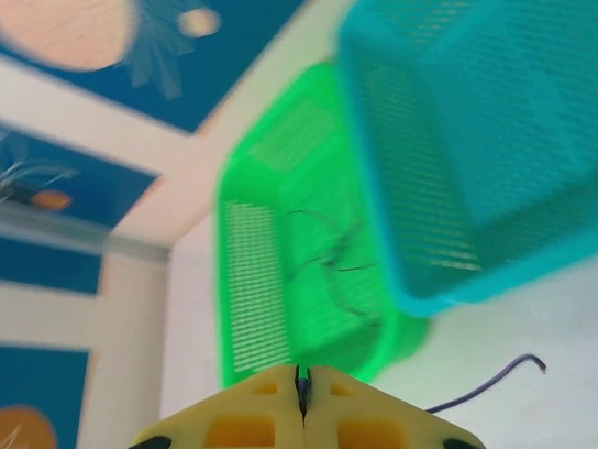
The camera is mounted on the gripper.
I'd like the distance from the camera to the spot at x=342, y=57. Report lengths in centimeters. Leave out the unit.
45.8

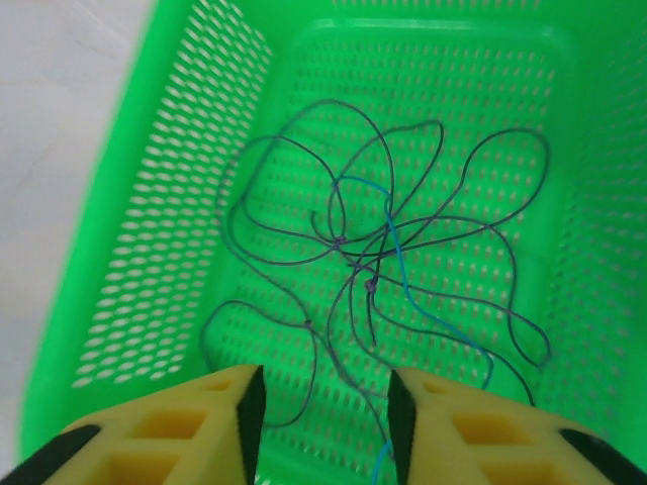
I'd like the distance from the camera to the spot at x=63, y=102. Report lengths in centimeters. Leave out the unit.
37.0

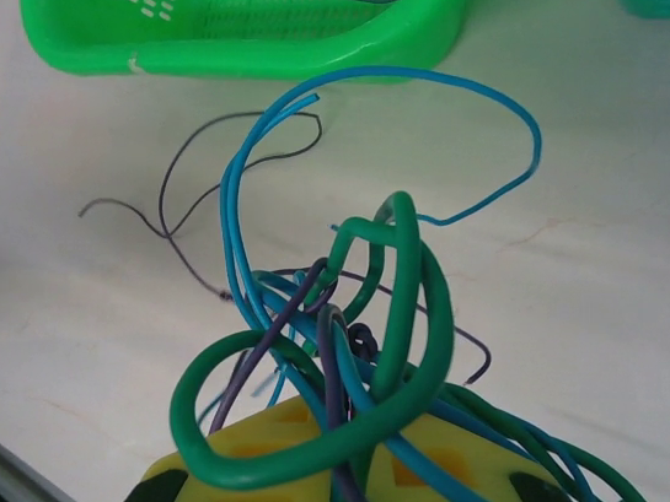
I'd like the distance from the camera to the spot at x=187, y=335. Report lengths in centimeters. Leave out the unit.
31.8

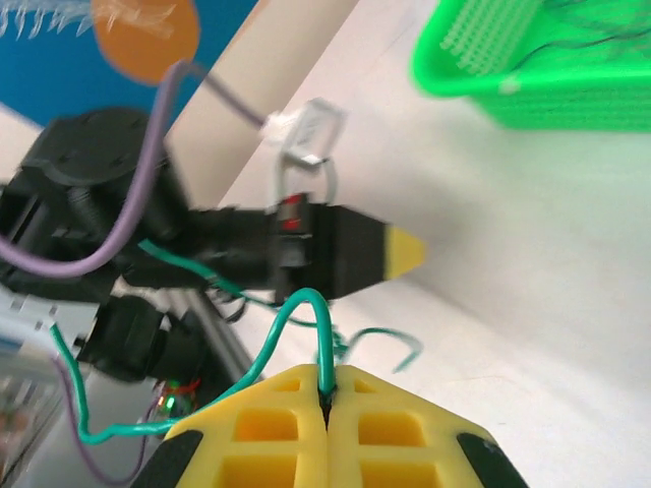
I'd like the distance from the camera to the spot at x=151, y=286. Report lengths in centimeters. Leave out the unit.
26.0

